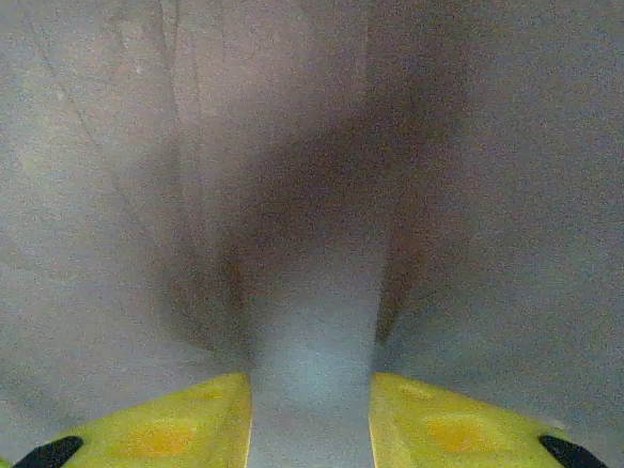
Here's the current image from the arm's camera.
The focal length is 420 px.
When the spot at pixel (x=284, y=365) and the spot at pixel (x=339, y=164) are compared by distance to the camera, the closer is the spot at pixel (x=339, y=164).
The spot at pixel (x=284, y=365) lies at a distance from the spot at pixel (x=140, y=139) of about 5.7 centimetres.
The real-world distance between the spot at pixel (x=405, y=268) and the spot at pixel (x=394, y=55) is approximately 3.7 centimetres.
